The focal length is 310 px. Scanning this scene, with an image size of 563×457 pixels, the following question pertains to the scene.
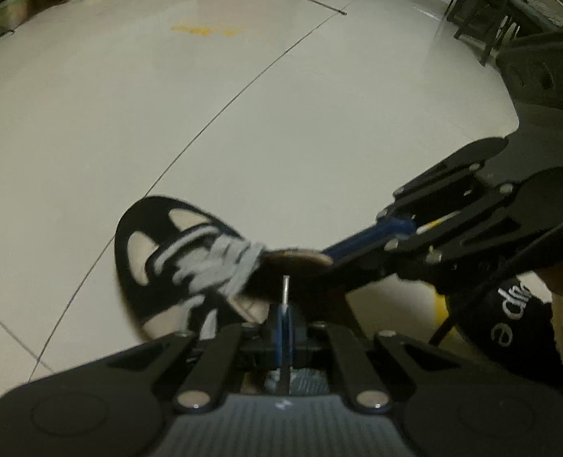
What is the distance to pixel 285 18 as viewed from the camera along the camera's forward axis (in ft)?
2.255

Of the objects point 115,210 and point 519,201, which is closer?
point 519,201

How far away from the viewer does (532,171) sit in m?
0.107

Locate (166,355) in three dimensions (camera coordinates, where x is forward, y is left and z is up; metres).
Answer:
(0.080, 0.034, -0.037)

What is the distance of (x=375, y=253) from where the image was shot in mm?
142

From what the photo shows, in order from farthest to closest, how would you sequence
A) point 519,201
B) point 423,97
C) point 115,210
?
point 423,97 > point 115,210 > point 519,201

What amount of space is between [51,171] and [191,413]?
1.149ft

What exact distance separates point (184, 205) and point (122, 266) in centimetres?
7.0

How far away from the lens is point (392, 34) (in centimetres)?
84.2

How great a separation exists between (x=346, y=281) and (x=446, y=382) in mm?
92

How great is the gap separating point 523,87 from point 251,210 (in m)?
0.254

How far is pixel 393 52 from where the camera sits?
0.708m

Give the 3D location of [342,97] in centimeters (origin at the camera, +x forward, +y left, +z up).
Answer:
(46.9, -10.1, 22.0)

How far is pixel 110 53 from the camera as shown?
0.449m

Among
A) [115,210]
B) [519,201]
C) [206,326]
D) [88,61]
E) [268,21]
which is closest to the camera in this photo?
[519,201]

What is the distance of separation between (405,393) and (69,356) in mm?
242

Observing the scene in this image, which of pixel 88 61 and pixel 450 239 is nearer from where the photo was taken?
pixel 450 239

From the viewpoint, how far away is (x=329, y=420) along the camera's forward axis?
0.171 ft

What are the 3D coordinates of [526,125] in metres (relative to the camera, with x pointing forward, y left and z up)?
(0.133, -0.148, 0.064)

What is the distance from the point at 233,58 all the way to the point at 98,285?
44.6cm

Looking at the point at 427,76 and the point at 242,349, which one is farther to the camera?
the point at 427,76

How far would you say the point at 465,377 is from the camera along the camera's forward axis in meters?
0.061

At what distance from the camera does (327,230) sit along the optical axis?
11.96 inches
